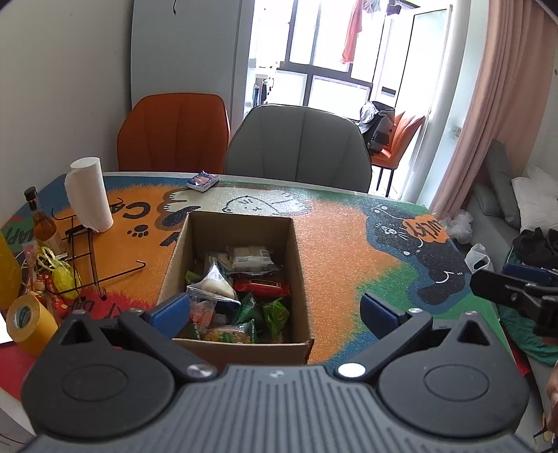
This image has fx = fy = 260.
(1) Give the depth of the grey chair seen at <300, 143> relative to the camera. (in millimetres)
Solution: It's about 842 millimetres away.
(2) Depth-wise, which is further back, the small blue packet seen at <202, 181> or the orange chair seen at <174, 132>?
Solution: Farther: the orange chair
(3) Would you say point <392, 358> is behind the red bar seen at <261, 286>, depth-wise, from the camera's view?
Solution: no
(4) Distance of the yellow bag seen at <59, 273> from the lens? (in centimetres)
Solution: Depth: 30.1 centimetres.
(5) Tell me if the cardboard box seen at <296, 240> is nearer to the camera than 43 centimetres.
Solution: yes
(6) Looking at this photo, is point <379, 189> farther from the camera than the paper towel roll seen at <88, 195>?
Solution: yes
